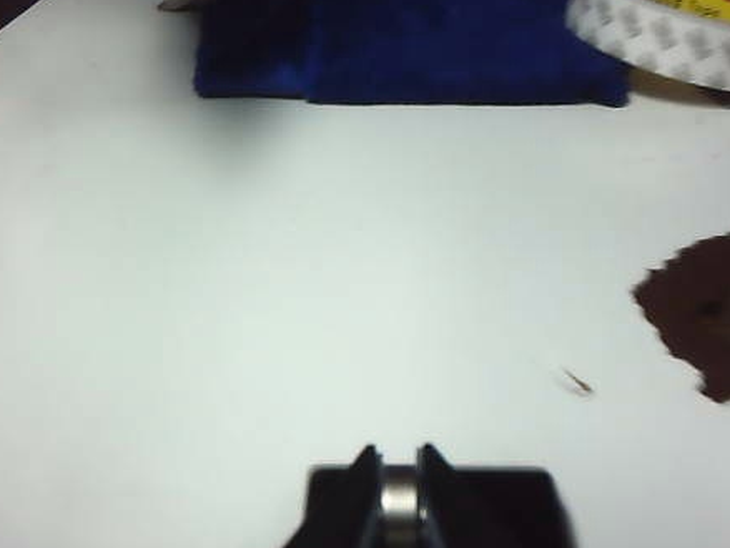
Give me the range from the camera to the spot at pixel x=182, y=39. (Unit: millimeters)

416mm

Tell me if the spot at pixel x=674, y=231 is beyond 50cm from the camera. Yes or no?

no

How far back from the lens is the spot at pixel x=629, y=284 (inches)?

9.8in

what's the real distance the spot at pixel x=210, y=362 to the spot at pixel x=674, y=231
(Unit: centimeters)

17.2cm

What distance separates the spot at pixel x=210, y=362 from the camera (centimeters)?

21.4cm

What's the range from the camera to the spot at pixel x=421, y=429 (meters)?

0.200m

